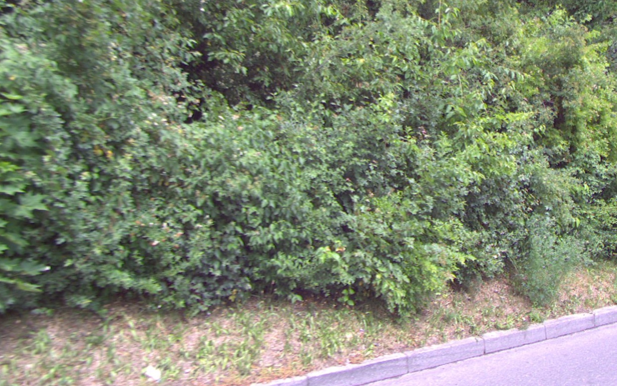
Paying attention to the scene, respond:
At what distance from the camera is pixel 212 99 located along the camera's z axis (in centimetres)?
477

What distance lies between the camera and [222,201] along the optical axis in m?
3.98

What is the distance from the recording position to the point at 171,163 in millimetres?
3853

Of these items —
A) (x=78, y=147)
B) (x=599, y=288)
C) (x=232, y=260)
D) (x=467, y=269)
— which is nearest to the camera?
(x=78, y=147)

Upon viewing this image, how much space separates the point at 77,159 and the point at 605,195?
725 cm

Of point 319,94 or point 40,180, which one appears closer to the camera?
point 40,180

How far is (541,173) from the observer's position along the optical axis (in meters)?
6.06

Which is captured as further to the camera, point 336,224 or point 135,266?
point 336,224

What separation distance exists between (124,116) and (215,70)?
5.71 ft

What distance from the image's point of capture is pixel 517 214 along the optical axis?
610cm

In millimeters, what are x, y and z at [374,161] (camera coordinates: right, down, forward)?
(662, -304, 4858)

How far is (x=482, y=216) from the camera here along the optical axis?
5703 millimetres

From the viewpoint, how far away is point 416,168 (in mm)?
5055

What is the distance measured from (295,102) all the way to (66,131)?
7.42 feet

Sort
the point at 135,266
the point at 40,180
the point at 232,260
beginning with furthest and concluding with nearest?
the point at 232,260 > the point at 135,266 > the point at 40,180

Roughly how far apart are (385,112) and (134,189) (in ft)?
7.91

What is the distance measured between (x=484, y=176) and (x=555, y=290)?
6.12ft

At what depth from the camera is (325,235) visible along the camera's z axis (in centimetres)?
447

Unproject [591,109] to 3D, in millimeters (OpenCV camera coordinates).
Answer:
(4114, -1163, 6914)

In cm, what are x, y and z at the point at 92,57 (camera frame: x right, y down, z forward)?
(-150, -91, 346)

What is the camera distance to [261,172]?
13.1 feet

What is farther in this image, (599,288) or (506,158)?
(599,288)

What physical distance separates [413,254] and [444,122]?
5.96 ft
